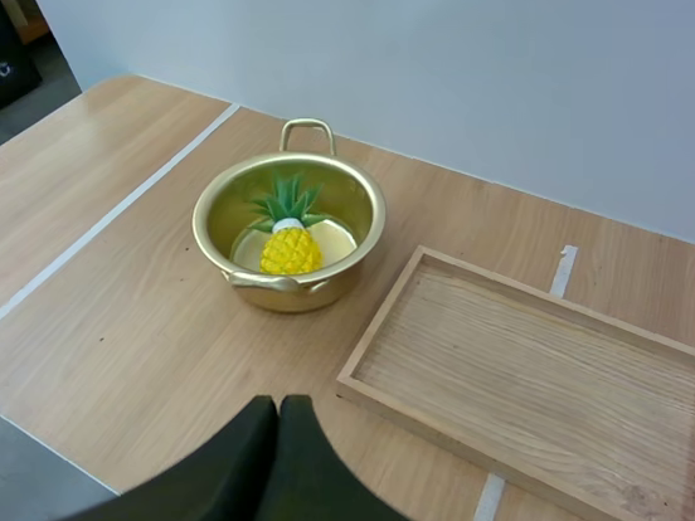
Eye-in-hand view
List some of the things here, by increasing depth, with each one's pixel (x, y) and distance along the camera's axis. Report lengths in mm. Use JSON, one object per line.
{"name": "yellow toy pineapple", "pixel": [290, 249], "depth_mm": 412}
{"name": "gold metal pot", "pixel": [223, 212], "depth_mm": 457}

